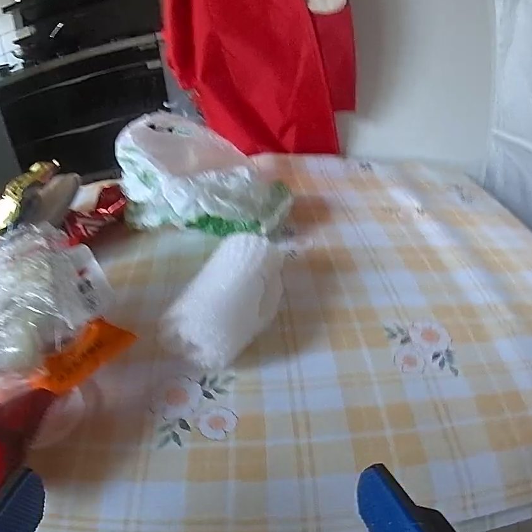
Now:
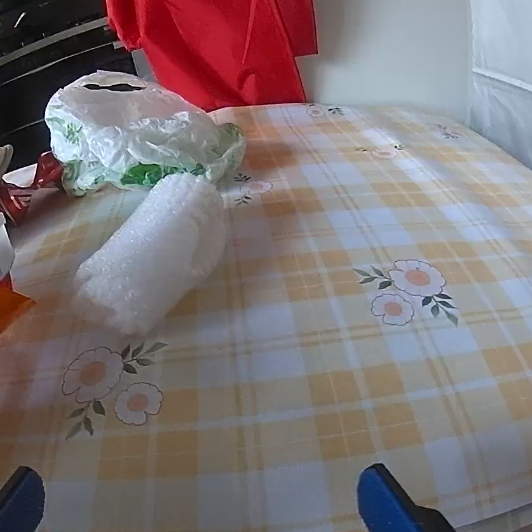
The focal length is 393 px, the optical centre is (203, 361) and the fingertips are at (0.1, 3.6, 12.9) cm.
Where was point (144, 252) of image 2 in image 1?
[228, 304]
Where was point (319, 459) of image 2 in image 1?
[354, 470]
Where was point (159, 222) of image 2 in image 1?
[237, 278]
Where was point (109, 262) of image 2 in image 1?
[201, 309]
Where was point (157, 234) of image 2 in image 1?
[237, 289]
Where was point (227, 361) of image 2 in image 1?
[286, 394]
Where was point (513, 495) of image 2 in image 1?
[491, 504]
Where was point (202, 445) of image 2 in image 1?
[269, 457]
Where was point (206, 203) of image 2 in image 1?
[269, 263]
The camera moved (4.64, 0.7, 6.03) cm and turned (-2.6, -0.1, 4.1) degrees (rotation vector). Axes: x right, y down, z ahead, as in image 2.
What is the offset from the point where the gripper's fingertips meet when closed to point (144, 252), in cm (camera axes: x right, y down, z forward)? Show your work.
Match in image 1: (228, 304)
Lens distortion: small
With the camera's turn undone = (228, 304) rotated by (2.6, 0.1, -4.1) degrees = (224, 284)
Parallax in x = 224 − 144 = 80 px
Pixels from centre = 224 − 203 = 21 px
Depth = (focal length × move right − pixels from centre × move ahead) / parallax = (393 × 4.64 − 21 × 6.03) / 80 = (1823.52 − 126.63) / 80 = 1696.89 / 80 = 21.2 cm
Right of the camera ≈ -3.3 cm
Down from the camera ≈ -6.1 cm
Offset = (right, down, depth) − fingertips = (-3.3, -6.1, 21.2) − (0.1, 3.6, 12.9) = (-3.4, -9.7, 8.3) cm
Between the fingers? no
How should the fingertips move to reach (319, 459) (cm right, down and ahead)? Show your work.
Match in image 1: (354, 470)
Lens distortion: too large to triangulate
Depth by eye ≈ 16.5 cm
Right of the camera ≈ 5.2 cm
Down from the camera ≈ 4.3 cm
Offset = (right, down, depth) − fingertips = (5.2, 4.3, 16.5) − (0.1, 3.6, 12.9) = (5.1, 0.7, 3.6) cm
Between the fingers? no
